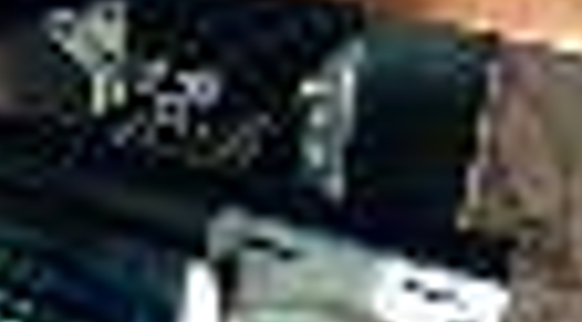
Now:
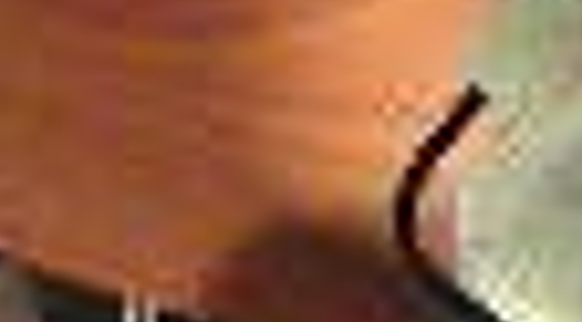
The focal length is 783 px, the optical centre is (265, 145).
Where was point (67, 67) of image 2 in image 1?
out of view
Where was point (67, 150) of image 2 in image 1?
out of view
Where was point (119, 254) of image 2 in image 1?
out of view
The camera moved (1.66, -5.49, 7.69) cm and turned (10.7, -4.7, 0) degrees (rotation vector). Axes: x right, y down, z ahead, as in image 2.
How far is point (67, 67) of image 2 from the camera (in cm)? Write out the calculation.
In image 1: out of view, so can't triangulate
Estimated depth ≈ 19.4 cm
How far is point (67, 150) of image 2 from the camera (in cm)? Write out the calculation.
In image 1: out of view, so can't triangulate
Estimated depth ≈ 19.8 cm
